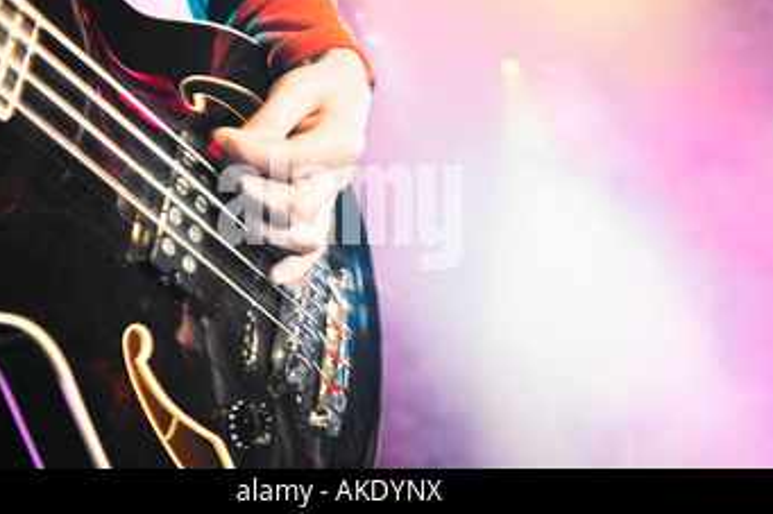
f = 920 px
If you measured the guitar bridge at (318, 347) with a tape, what would you get along its longest side? [centimeters] A rough figure will do.
Answer: 9 centimetres
What's farther from the viewpoint: the guitar bridge at (318, 347) or the guitar pickup at (173, 232)?
Answer: The guitar bridge
Would you mind estimating how wide the guitar pickup at (173, 232) is? [centimeters] A rough figure will do.
Answer: 3 centimetres
